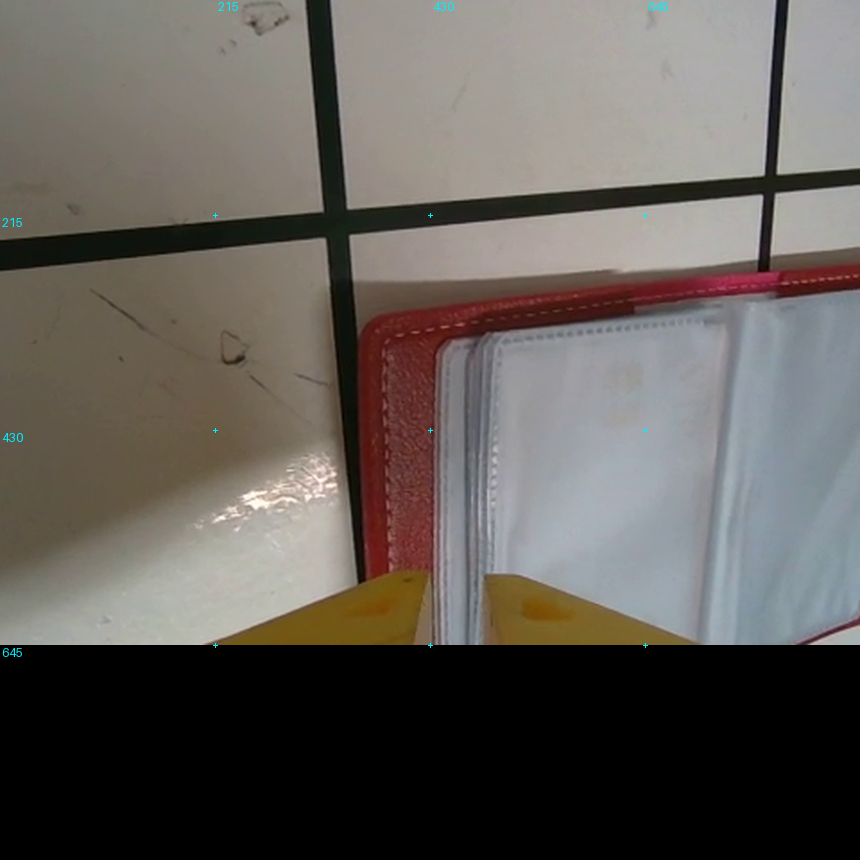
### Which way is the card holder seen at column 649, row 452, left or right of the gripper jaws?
right

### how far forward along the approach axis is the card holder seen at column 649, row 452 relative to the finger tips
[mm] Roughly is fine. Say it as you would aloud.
forty-nine millimetres

